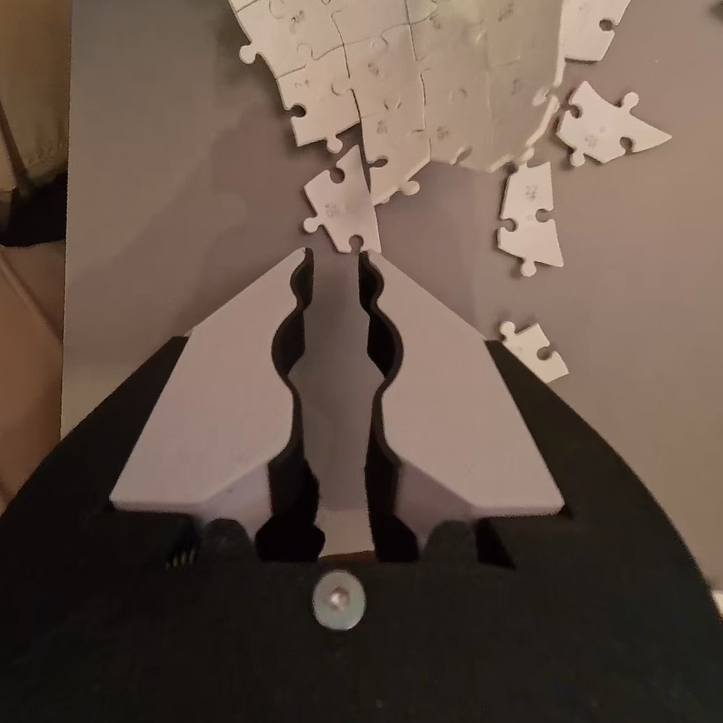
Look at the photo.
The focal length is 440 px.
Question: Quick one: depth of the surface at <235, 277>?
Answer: I'd estimate 16.0 centimeters.

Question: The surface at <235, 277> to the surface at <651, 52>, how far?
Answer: Close to 18.7 centimeters.

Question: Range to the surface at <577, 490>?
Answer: 7.2 centimeters, roughly.

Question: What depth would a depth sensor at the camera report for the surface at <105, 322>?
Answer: Roughly 15.6 centimeters.

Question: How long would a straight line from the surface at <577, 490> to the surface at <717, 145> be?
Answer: Looks like 18.5 centimeters.

